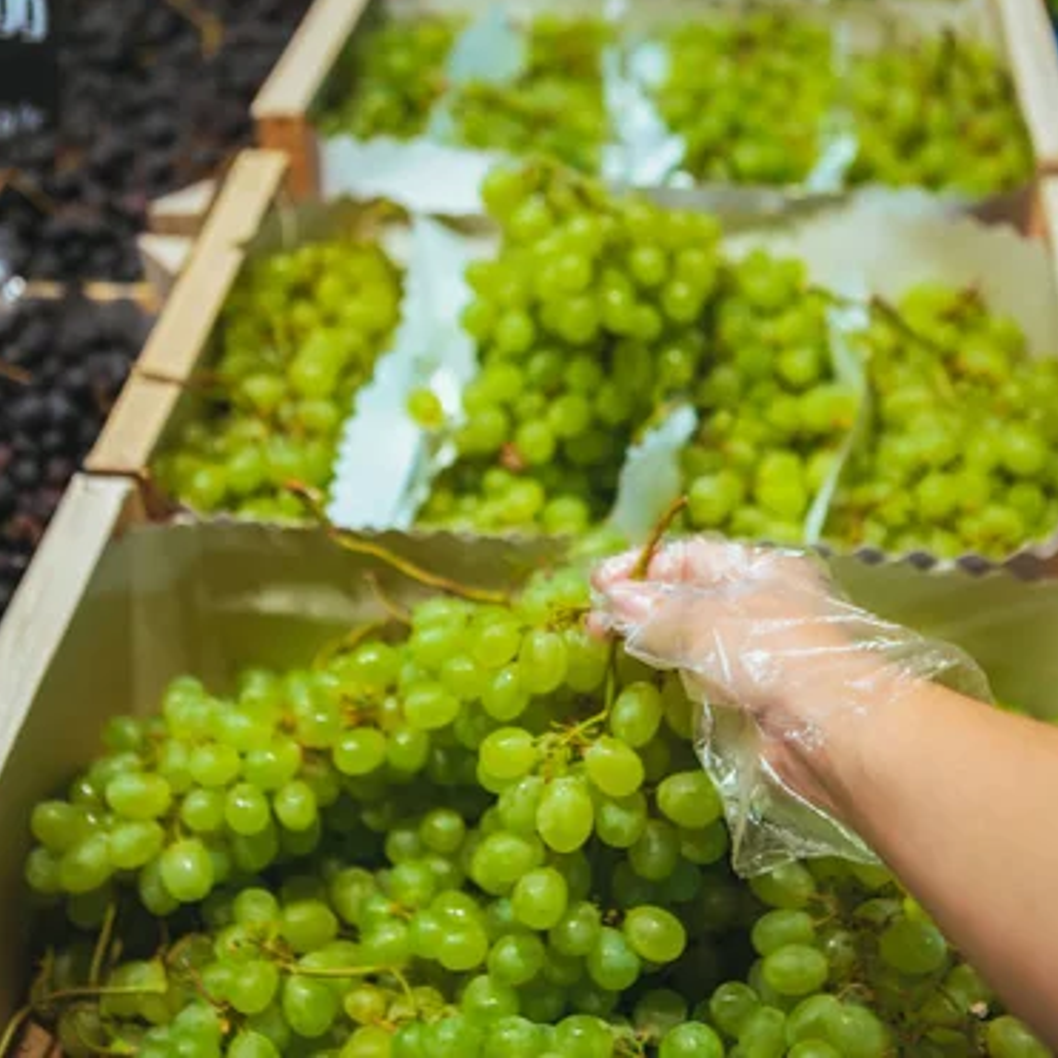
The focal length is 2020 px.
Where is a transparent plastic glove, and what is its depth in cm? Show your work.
Pixel: (771, 677)
Opposite edges: (663, 548), (874, 859)
Size in the image = sqrt((874 - 663)**2 + (859 - 548)**2) = 376 px
Real size ~ 10.6 cm
Distance from the camera = focal length * real size / size in the image = 2020 * 10.6 / 376 = 56.9 cm
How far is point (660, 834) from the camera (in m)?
0.597
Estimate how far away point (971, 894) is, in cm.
49.7
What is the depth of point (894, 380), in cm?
81.6
